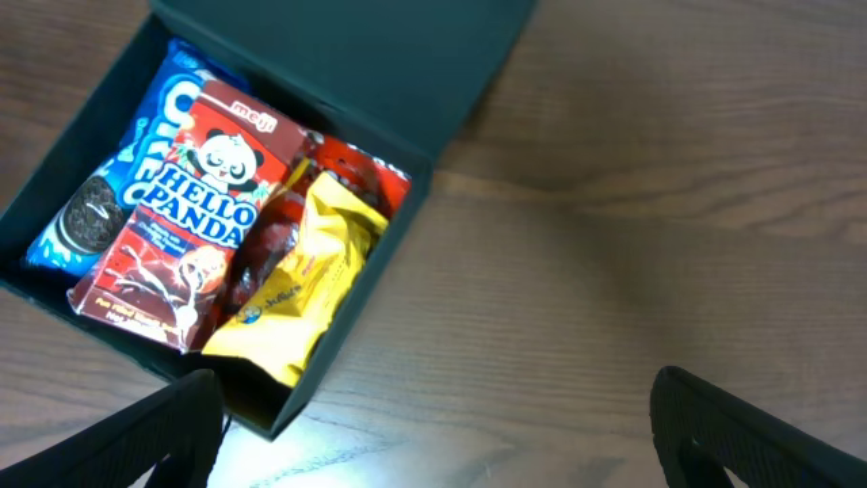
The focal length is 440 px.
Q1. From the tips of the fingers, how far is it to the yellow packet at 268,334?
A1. Something like 17.3 cm.

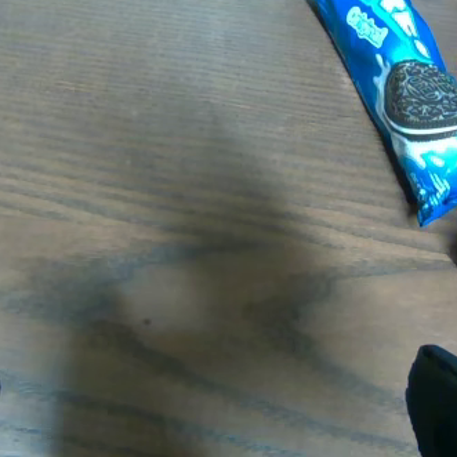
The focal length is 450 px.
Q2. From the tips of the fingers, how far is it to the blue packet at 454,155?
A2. Something like 16.4 cm.

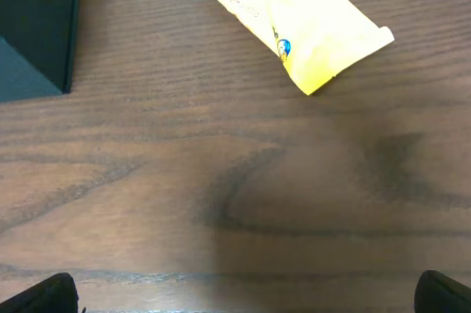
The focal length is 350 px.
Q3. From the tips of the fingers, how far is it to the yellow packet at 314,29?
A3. Something like 15.0 cm.

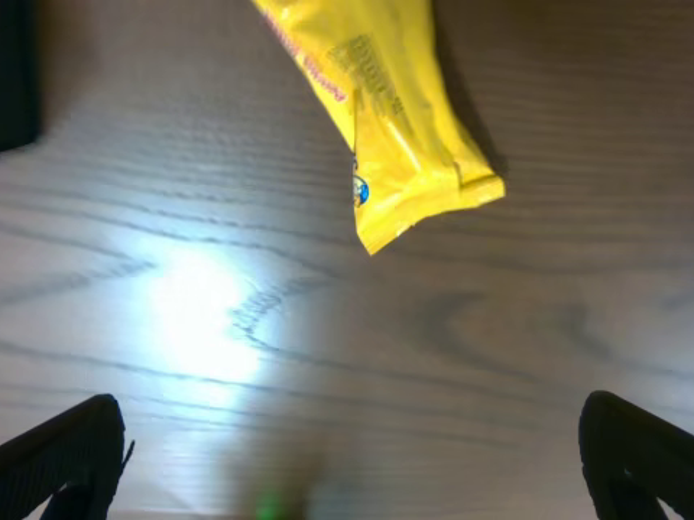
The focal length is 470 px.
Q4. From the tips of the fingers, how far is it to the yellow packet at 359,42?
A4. Something like 13.0 cm.

